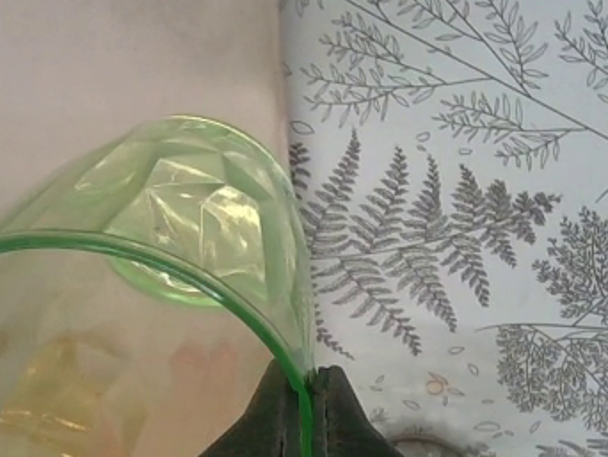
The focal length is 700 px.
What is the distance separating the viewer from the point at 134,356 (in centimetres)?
17.9

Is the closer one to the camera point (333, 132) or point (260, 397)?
point (260, 397)

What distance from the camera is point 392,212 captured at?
0.281 metres

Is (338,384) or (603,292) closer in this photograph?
(338,384)

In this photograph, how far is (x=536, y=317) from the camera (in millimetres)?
288

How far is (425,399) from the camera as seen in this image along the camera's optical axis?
31.2 centimetres

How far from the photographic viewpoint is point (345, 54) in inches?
10.30

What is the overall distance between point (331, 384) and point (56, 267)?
0.265 ft

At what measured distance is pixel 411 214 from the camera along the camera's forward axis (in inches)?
11.03

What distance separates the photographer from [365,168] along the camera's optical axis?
0.906ft

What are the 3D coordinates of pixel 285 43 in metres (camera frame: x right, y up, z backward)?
(-0.007, 0.067, -0.262)

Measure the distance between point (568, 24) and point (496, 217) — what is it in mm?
74

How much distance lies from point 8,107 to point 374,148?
14.7 centimetres

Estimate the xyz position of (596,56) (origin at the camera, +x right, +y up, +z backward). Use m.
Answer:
(0.103, 0.060, -0.248)

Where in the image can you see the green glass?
[104,308]

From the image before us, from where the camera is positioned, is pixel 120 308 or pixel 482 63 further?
pixel 482 63

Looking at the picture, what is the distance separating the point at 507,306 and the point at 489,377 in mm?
36

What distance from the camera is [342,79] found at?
0.869ft
